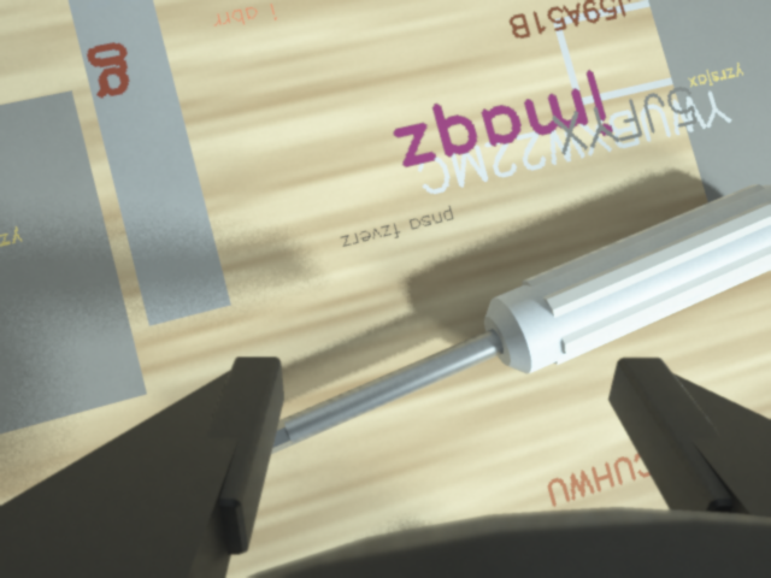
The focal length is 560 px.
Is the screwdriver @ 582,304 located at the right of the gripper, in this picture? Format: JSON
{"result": true}
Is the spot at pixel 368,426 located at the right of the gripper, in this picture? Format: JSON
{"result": false}
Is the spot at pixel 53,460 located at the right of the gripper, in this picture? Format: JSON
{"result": false}
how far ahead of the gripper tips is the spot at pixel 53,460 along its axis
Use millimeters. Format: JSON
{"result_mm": 18}
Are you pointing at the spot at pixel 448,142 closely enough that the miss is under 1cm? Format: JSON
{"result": false}
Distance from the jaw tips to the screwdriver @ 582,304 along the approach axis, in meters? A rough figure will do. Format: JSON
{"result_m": 0.03}
